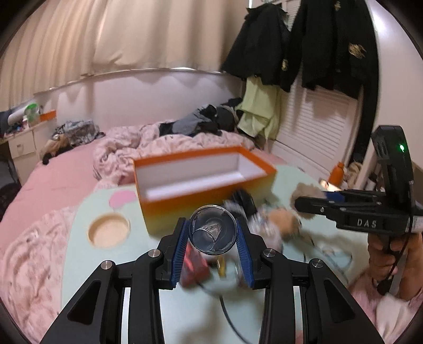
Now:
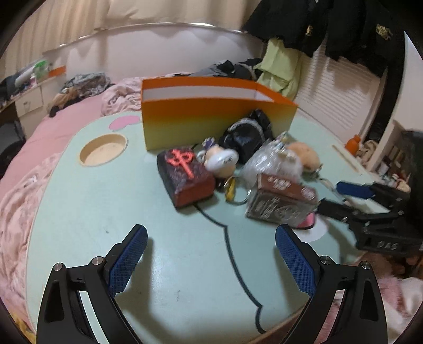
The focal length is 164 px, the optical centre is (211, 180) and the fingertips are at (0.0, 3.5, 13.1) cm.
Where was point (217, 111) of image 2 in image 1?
[205, 198]
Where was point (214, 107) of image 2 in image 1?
[202, 195]
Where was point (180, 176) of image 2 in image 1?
[183, 268]
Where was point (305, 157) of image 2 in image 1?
[283, 224]
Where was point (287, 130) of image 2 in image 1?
[269, 192]
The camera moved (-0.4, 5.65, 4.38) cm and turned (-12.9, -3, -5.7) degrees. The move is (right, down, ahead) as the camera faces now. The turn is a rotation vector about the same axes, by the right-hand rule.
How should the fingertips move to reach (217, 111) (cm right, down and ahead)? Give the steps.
In image 1: (205, 198)
Lens distortion: too large to triangulate
Depth ≈ 18.3 cm
Right of the camera ≈ 0.8 cm
Down from the camera ≈ -8.2 cm
From the fingertips = (right, down, depth) - fingertips = (0.8, -8.2, 18.3) - (0.0, 3.5, 13.1) = (0.8, -11.7, 5.2) cm
Is that point where the fingertips would close? no
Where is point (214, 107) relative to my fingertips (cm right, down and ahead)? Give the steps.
In image 1: (202, 195)
Lens distortion: too large to triangulate
Depth ≈ 17.7 cm
Right of the camera ≈ 0.4 cm
Down from the camera ≈ -8.5 cm
From the fingertips = (right, down, depth) - fingertips = (0.4, -8.5, 17.7) - (0.0, 3.5, 13.1) = (0.4, -12.0, 4.6) cm
Is that point where the fingertips would close? no
